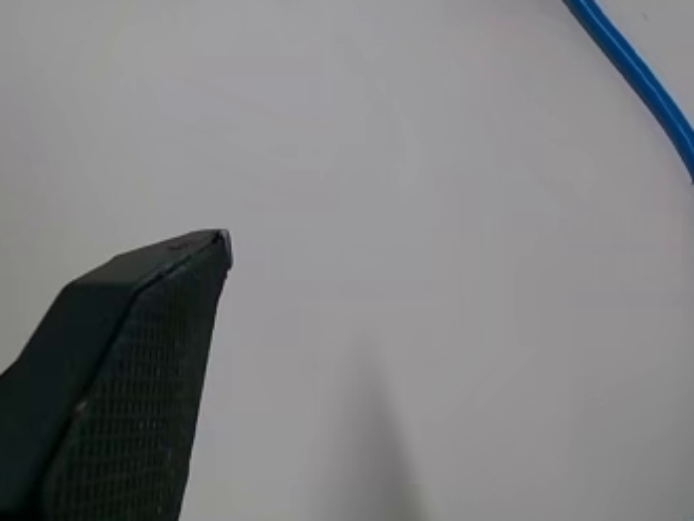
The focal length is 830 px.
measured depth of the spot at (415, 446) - 0.15 meters
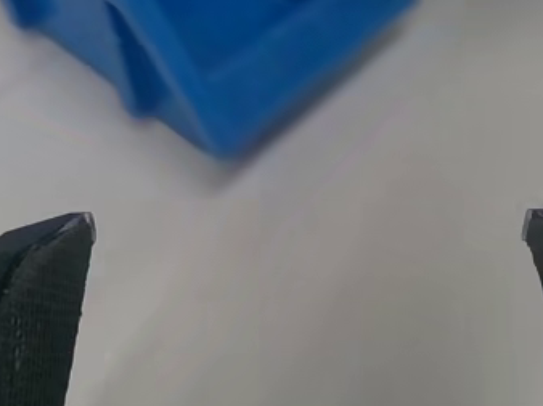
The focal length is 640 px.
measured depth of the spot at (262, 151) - 0.26 meters
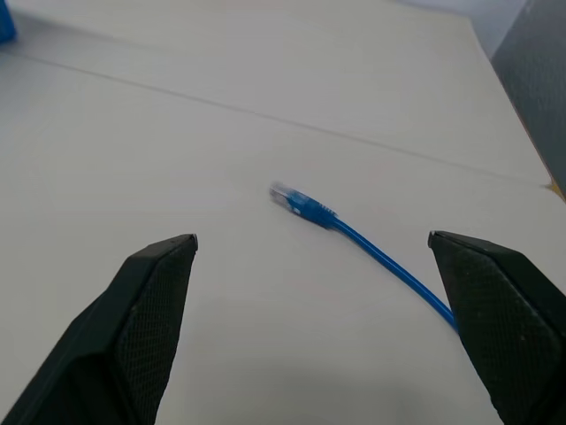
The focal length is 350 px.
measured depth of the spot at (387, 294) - 0.18 meters
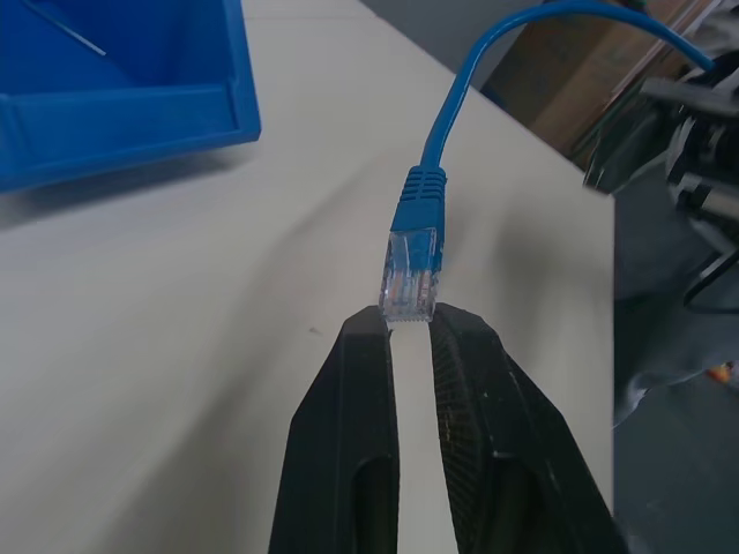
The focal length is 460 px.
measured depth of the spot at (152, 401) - 0.15 meters
